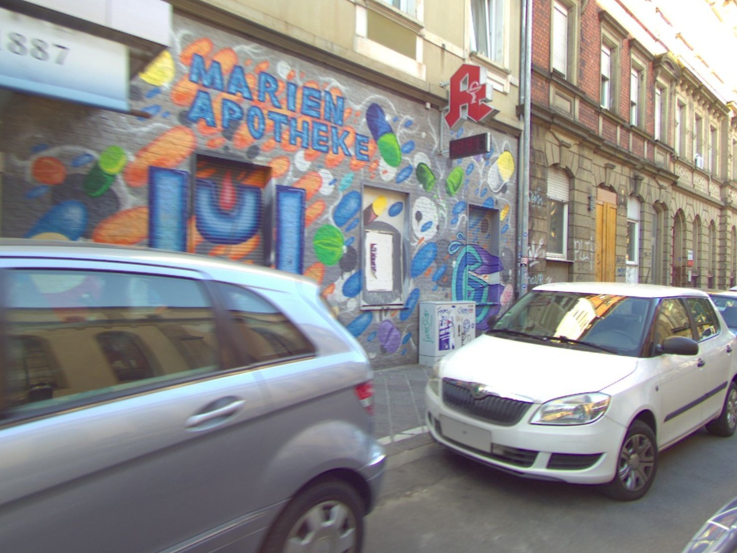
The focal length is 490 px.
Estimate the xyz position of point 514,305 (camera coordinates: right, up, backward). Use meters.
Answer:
(1.45, -0.28, -5.06)

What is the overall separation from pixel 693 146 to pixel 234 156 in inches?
732

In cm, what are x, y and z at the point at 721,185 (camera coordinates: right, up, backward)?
(1402, 352, -2097)

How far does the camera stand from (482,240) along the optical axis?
9623 mm

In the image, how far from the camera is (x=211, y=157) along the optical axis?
18.4ft

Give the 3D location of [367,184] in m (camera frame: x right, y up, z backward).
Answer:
(-0.03, 1.31, -7.34)

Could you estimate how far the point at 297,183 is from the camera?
20.7ft

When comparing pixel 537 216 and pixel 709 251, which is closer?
pixel 537 216

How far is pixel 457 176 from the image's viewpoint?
8723mm

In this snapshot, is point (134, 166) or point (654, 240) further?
point (654, 240)

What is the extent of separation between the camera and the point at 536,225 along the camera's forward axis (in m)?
10.5

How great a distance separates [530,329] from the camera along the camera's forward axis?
461cm

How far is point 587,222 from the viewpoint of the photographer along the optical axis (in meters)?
12.2

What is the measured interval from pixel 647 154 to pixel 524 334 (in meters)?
13.1

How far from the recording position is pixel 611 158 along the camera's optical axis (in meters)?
13.4

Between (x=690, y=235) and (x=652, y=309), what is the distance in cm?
1689

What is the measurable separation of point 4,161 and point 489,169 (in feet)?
25.3

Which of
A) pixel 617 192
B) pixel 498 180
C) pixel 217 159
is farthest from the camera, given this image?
pixel 617 192

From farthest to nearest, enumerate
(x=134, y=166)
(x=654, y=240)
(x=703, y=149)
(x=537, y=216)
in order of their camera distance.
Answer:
(x=703, y=149), (x=654, y=240), (x=537, y=216), (x=134, y=166)

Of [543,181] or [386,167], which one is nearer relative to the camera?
[386,167]

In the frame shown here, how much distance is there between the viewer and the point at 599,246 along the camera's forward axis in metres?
12.9

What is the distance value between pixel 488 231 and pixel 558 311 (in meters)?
4.24

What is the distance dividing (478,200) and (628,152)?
6.90 meters
